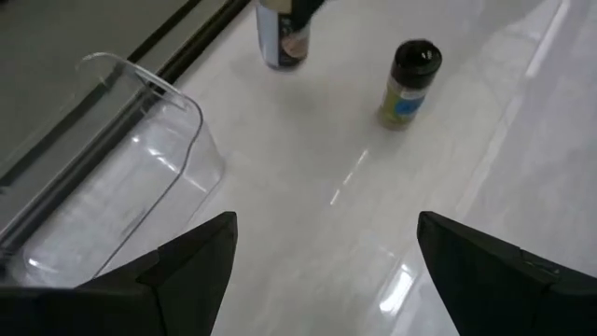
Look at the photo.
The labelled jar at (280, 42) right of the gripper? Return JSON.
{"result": false}

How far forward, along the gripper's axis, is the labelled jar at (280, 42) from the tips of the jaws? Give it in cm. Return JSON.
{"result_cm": 26.2}

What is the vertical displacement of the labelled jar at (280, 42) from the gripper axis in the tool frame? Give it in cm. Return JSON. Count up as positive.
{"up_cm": 7.5}

